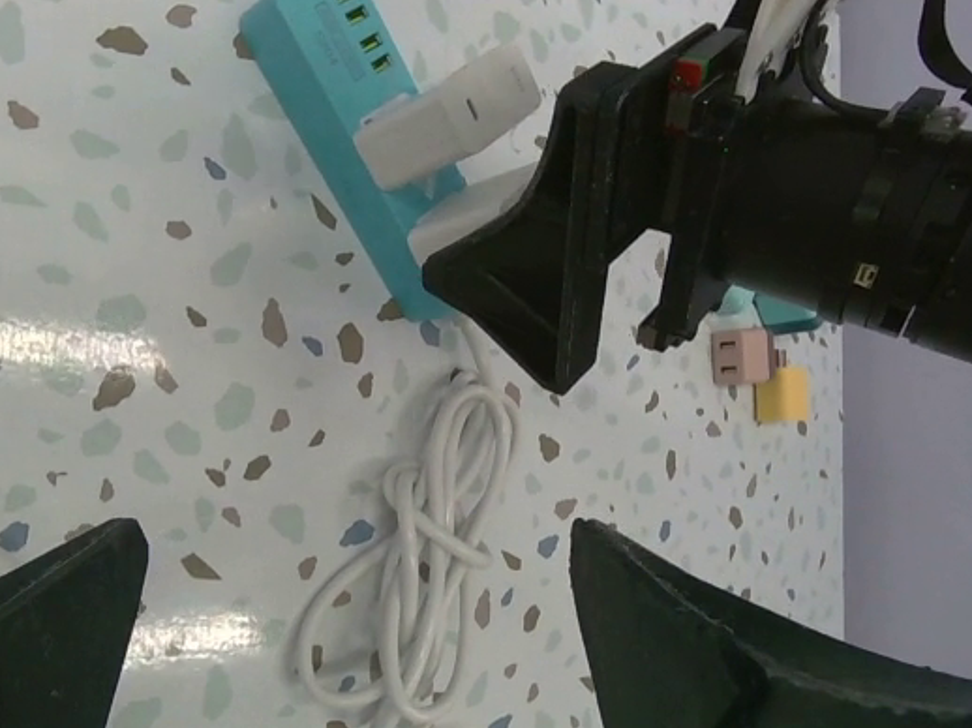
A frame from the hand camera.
What's the white plug near 426,132's width? I need it in cm.

2.7 cm.

How long is the white plug near 426,132, measured along its longest visible side? I need it in cm.

7.5 cm.

